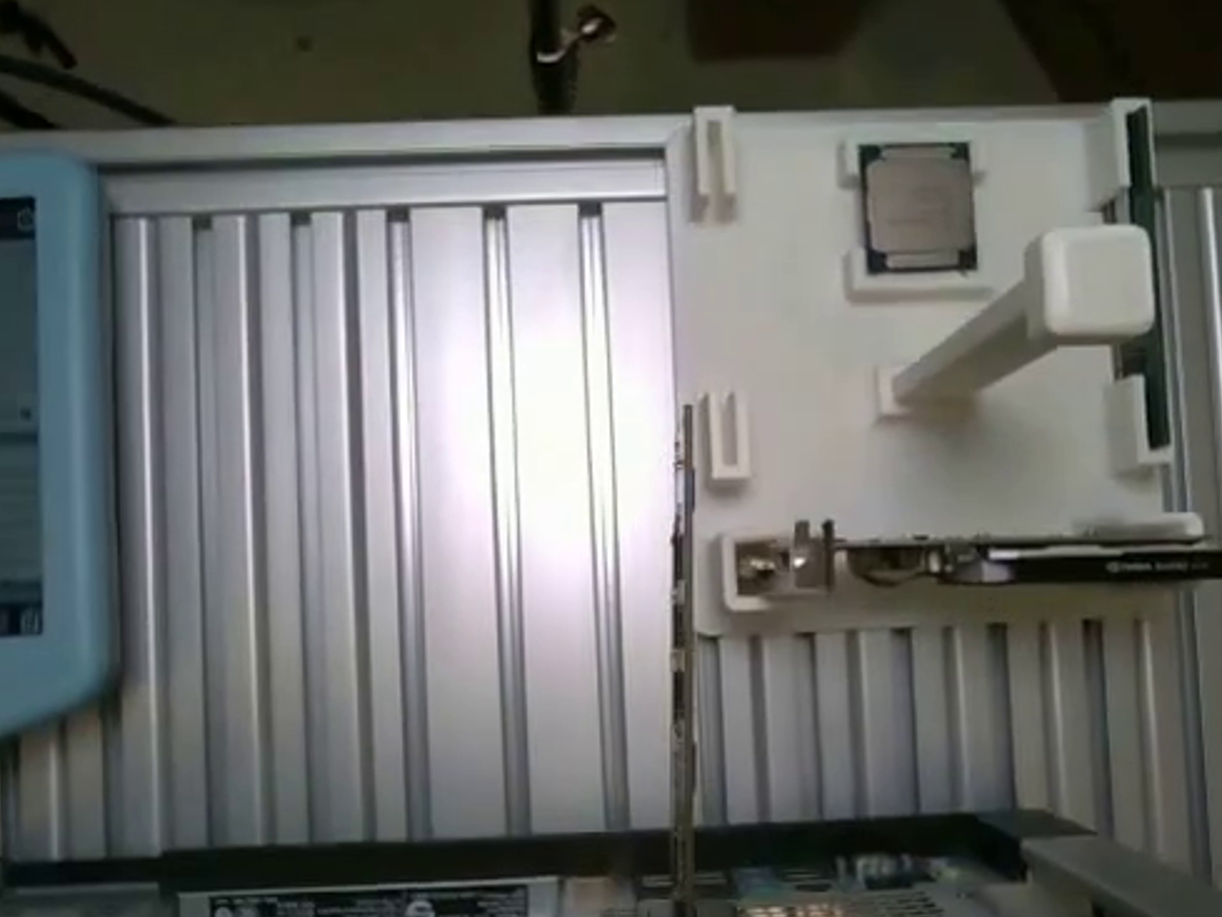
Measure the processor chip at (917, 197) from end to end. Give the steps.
Real size ~ 5.1 cm
Opposite edges: (916, 147), (920, 271)
Size in pixels = sqrt((920 - 916)**2 + (271 - 147)**2) = 124 px
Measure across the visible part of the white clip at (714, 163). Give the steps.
Real size ~ 4.2 cm
Opposite edges: (714, 108), (714, 216)
Size in pixels = 216 - 108 = 108 px
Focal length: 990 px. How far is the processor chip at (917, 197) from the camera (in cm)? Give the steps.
Depth = focal length * real size / size in pixels = 990 * 5.1 / 124 = 40.7 cm
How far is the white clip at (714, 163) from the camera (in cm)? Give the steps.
Depth = focal length * real size / size in pixels = 990 * 4.2 / 108 = 38.5 cm
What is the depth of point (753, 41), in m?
1.269
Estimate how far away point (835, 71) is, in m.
1.307
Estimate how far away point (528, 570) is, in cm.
39.9
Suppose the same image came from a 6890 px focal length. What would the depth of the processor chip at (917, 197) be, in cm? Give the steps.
Depth = focal length * real size / size in pixels = 6890 * 5.1 / 124 = 283.4 cm
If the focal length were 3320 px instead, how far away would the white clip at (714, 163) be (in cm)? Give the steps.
Depth = focal length * real size / size in pixels = 3320 * 4.2 / 108 = 129.1 cm
